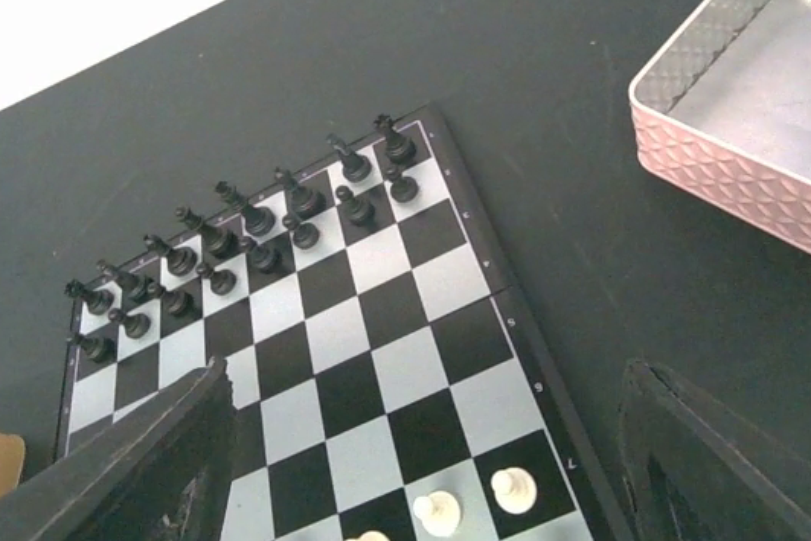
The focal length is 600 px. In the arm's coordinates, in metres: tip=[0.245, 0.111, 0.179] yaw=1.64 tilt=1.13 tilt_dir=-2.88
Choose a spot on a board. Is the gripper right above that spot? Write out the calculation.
Board: at (391, 368)
Spot straight below the gripper: (592, 531)
Offset right in the picture ≈ -0.080 m
Offset up in the picture ≈ 0.072 m
Picture right, in the arm's axes = (cos(yaw), sin(yaw)) = (cos(1.64), sin(1.64)) = (-0.069, 0.998)
Picture up, in the arm's axes = (-sin(yaw), cos(yaw)) = (-0.998, -0.069)
Move = offset right × picture right + offset up × picture up = -0.080 × (-0.069, 0.998) + 0.072 × (-0.998, -0.069) = (-0.066, -0.085) m
Target = tip + move = (0.245, 0.111) + (-0.066, -0.085) = (0.179, 0.026) m
Length of the move = √((-0.066)² + (-0.085)²) = 0.108 m
Lined up (within 0.02 m)? 0.108 ≥ 0.02, so no
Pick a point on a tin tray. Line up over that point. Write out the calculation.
Tin tray: at (770, 101)
Spot straight below the gripper: (592, 531)
Offset right in the picture ≈ 0.116 m
Offset up in the picture ≈ 0.181 m
Picture right, in the arm's axes = (cos(yaw), sin(yaw)) = (cos(1.64), sin(1.64)) = (-0.069, 0.998)
Picture up, in the arm's axes = (-sin(yaw), cos(yaw)) = (-0.998, -0.069)
Move = offset right × picture right + offset up × picture up = 0.116 × (-0.069, 0.998) + 0.181 × (-0.998, -0.069) = (-0.189, 0.103) m
Target = tip + move = (0.245, 0.111) + (-0.189, 0.103) = (0.056, 0.214) m
Length of the move = √((-0.189)² + 0.103²) = 0.215 m
Lined up before moving (within 0.02 m)? 0.215 ≥ 0.02, so no
